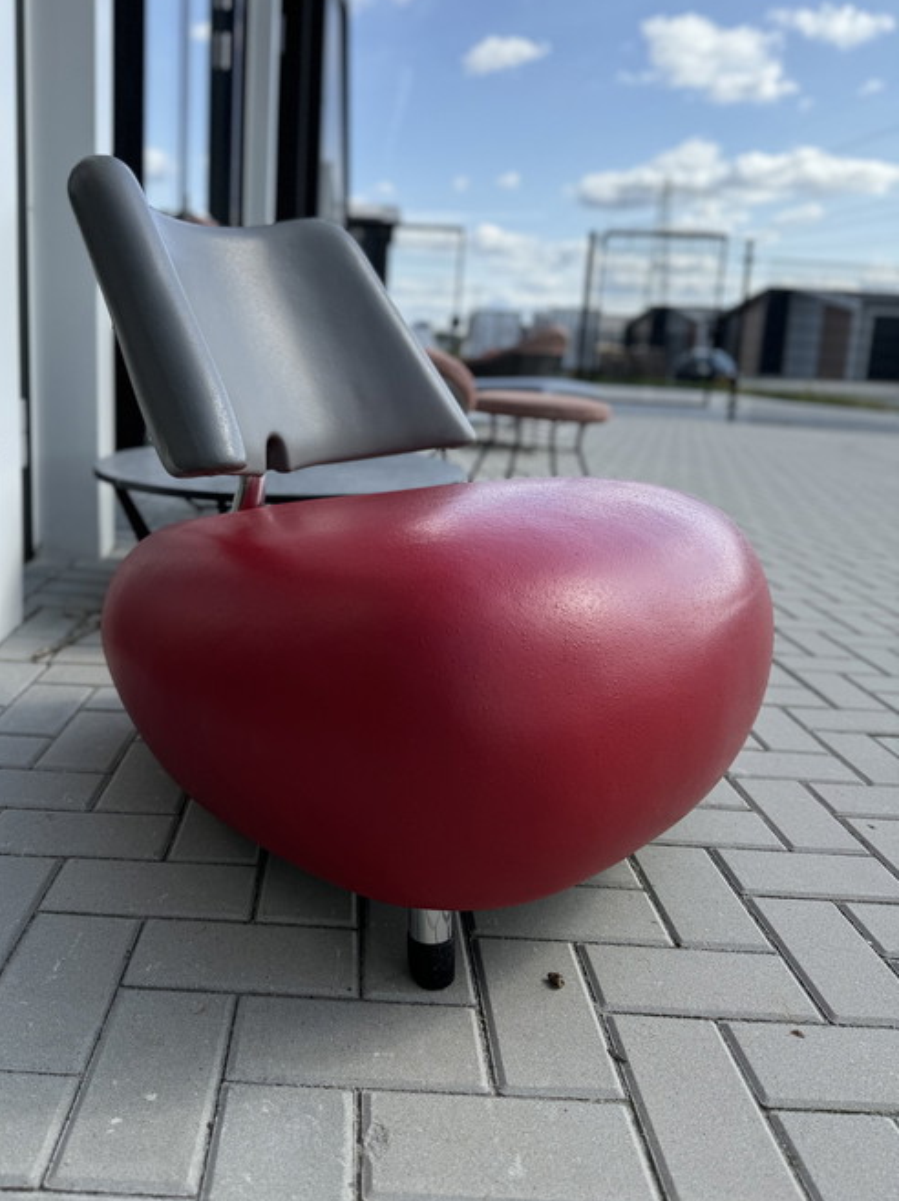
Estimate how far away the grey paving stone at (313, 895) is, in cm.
133.6
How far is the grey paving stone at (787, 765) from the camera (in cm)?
189.4
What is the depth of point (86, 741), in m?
1.808
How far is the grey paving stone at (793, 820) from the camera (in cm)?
167.8
